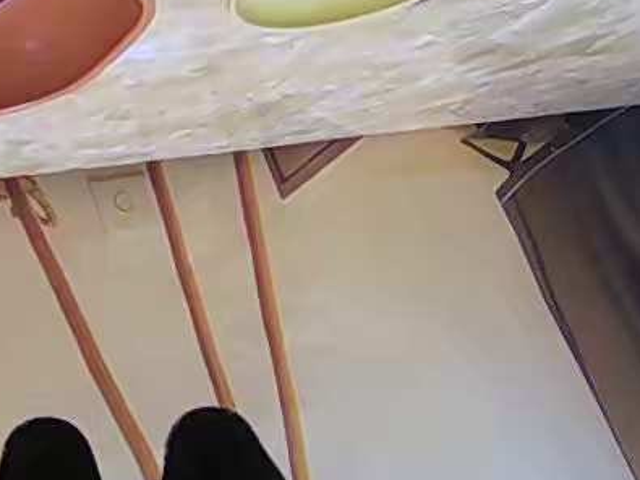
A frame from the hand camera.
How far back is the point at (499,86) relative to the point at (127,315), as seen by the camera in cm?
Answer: Looks like 9.3 centimetres.
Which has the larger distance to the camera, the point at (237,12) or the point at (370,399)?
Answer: I think the point at (370,399).
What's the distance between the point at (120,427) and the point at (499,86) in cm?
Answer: Approximately 34.5 centimetres.
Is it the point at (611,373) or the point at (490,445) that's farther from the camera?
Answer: The farther one is the point at (611,373).
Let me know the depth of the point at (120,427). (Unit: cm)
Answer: Roughly 53.6 centimetres from the viewpoint.
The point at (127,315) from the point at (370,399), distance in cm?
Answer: I'd say 18.1 centimetres.
